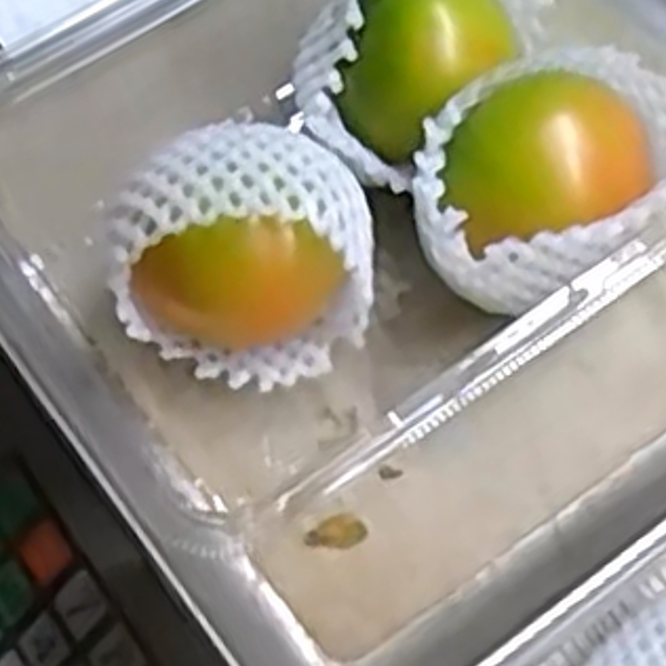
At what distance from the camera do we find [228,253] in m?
0.300

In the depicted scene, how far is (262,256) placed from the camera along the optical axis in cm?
30.2

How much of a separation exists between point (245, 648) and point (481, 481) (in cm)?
7.1

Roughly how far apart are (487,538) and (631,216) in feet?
0.276

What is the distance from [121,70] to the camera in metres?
0.373

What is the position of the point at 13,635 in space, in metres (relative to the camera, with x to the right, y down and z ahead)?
(-0.089, 0.084, 0.354)

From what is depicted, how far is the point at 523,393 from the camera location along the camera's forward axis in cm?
33.0

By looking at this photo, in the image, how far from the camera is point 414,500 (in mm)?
317

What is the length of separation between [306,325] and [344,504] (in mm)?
45

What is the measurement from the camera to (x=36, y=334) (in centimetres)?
32.9

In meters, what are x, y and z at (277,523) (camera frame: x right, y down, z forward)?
(-0.014, 0.046, 0.312)

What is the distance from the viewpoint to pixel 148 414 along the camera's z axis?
326 mm

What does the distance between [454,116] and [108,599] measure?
6.04 inches

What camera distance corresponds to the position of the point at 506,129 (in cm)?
30.4

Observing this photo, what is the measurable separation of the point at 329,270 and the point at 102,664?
0.396 ft

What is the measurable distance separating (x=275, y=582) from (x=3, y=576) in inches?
3.75

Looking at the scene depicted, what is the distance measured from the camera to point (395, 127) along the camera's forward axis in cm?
31.8

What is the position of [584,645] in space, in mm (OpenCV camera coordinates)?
(78, 97, 402)
